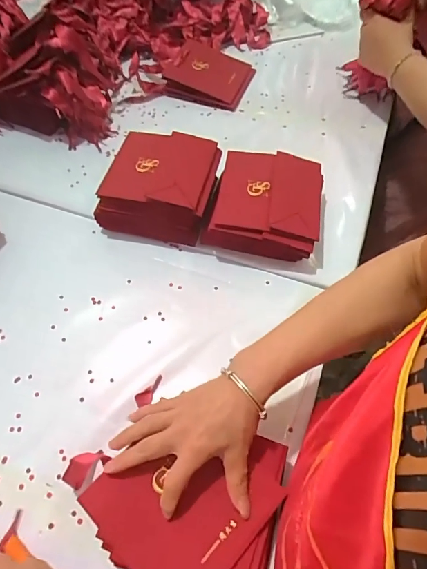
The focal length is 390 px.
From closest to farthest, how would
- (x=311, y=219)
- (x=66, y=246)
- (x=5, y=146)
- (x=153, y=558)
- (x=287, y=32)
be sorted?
(x=153, y=558) < (x=311, y=219) < (x=66, y=246) < (x=5, y=146) < (x=287, y=32)

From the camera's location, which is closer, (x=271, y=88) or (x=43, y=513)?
(x=43, y=513)

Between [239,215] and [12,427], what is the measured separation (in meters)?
0.443

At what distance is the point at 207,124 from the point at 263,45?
30.0 centimetres

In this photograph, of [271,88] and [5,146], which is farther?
[271,88]

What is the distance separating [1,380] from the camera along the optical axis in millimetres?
468

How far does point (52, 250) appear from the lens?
56.3 cm

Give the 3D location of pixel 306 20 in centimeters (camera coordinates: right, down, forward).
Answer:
(21.2, -60.4, 88.3)

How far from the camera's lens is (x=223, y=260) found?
0.551 meters

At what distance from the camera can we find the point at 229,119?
71.4 centimetres

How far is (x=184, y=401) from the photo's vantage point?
1.228ft

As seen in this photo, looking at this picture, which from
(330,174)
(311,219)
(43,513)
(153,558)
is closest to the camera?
(153,558)

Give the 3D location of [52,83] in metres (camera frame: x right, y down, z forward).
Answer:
(-0.252, -0.313, 0.603)

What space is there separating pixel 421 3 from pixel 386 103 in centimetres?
16.4

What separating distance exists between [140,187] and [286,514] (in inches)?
16.18

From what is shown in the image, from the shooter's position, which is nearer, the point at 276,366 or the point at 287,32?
the point at 276,366

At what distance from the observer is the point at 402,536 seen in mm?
153

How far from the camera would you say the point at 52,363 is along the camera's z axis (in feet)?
1.569

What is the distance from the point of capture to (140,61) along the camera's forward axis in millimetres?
802

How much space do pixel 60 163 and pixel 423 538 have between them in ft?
2.201

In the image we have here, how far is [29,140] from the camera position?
26.40 inches

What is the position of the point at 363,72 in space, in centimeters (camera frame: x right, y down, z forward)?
(27.8, -39.5, 71.9)

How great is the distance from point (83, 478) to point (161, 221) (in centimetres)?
32.0
